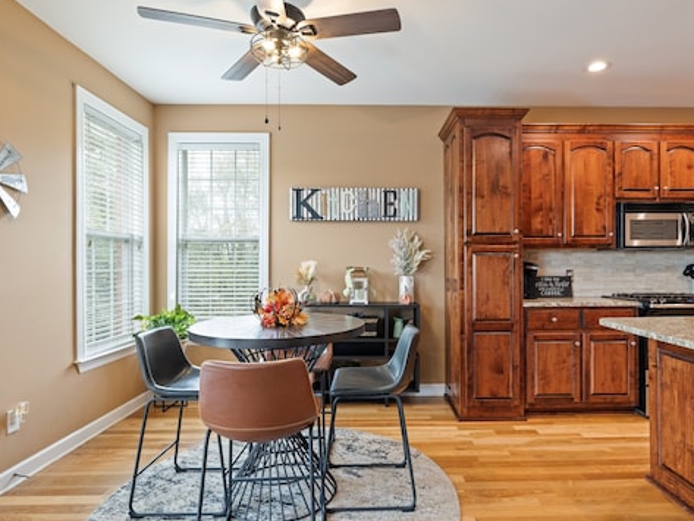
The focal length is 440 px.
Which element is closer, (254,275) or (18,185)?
(18,185)

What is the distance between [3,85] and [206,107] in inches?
71.1

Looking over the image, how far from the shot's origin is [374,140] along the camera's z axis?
4.15 metres

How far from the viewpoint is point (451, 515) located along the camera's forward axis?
84.1 inches

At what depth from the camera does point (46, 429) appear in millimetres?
2872

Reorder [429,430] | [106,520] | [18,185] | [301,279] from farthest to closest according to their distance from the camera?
1. [301,279]
2. [429,430]
3. [18,185]
4. [106,520]

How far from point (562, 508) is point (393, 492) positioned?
0.87m

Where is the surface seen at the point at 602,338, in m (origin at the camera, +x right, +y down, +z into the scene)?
(2.10, 0.64, 3.46)

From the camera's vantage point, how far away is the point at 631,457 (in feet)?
8.95

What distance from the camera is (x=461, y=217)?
3494 mm

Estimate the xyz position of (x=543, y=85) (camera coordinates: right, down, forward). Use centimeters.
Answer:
(167, -147, 360)

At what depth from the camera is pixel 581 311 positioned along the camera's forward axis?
3477 millimetres

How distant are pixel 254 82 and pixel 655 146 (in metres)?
3.48

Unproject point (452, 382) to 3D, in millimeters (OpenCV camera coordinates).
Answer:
(930, 1058, 3781)

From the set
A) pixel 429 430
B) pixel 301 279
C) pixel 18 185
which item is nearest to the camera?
pixel 18 185

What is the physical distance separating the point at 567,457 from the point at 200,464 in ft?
7.64

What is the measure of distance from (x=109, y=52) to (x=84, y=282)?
162cm

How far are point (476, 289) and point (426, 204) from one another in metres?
1.04

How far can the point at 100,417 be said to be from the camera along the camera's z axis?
3404mm

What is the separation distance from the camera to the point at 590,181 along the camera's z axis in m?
3.71

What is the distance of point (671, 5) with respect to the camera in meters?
2.40

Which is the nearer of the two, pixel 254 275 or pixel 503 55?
pixel 503 55

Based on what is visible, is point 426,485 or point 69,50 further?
point 69,50
